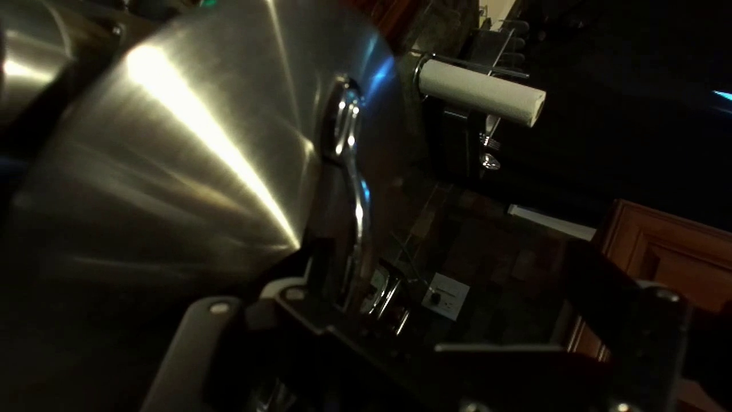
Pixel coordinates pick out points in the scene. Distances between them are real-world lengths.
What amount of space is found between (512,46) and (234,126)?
1.19 metres

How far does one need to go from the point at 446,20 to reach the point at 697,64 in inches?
35.94

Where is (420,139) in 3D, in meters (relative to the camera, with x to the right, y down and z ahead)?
(0.143, -0.190, 1.181)

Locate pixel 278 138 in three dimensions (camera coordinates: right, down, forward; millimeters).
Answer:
(-29, -23, 136)

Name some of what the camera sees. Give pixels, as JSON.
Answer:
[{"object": "curved metal handle", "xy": [358, 209]}]

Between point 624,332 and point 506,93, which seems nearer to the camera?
point 624,332

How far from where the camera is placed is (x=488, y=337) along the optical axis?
3.757 feet

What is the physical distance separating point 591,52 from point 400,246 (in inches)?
37.54

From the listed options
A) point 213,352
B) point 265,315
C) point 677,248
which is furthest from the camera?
point 677,248

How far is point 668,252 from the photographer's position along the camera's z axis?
2.677 ft

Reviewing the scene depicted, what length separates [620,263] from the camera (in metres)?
0.83

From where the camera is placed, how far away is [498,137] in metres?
1.27

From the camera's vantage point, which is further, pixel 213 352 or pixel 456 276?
pixel 456 276

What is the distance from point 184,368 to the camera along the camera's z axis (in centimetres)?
8.6

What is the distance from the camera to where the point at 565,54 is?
4.811 ft

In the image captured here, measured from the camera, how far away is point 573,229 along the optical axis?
1222 millimetres

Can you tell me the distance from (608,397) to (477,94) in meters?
0.95

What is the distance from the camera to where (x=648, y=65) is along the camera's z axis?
4.577ft
